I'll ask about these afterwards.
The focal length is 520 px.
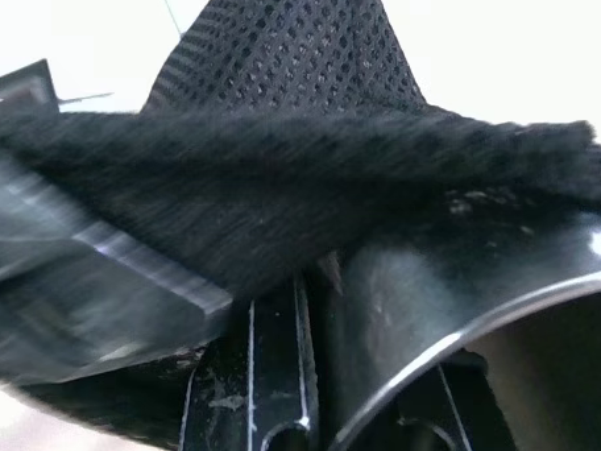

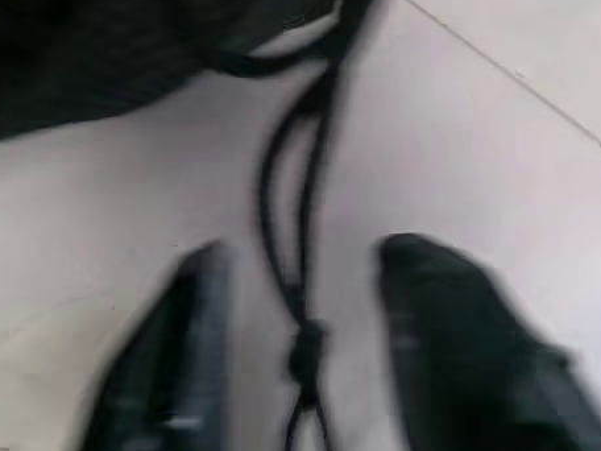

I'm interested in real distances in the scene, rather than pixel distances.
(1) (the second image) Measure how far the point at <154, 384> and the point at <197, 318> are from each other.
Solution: ~11 millimetres
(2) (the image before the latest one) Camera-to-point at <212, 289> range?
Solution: ~60 millimetres
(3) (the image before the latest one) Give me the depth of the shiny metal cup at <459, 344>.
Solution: ~57 millimetres
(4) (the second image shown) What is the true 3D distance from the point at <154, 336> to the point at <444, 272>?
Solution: ~43 millimetres
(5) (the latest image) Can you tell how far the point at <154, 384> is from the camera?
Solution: ~62 millimetres
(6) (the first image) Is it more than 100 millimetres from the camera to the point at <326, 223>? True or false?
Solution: False
